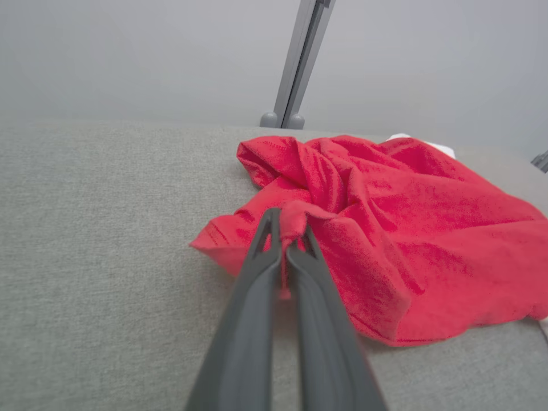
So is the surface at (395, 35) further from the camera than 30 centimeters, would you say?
Yep
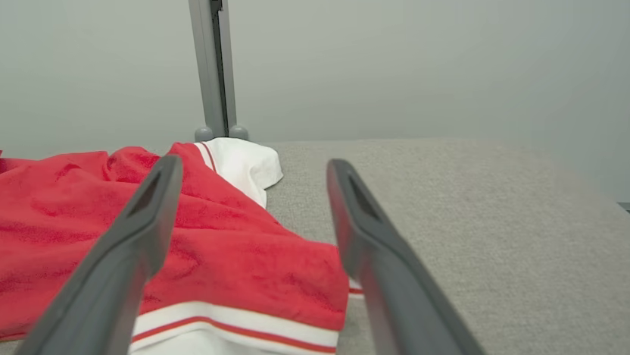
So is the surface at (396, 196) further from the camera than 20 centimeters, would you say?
Yep
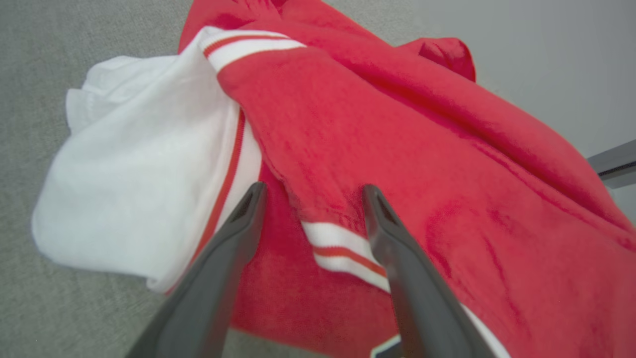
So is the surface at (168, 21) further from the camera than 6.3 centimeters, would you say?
Yep
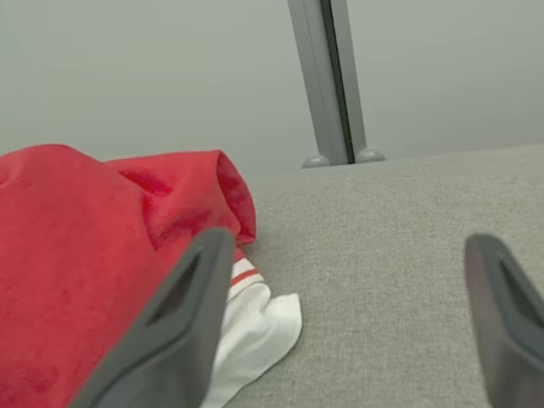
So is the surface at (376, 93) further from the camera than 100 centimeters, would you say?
Nope
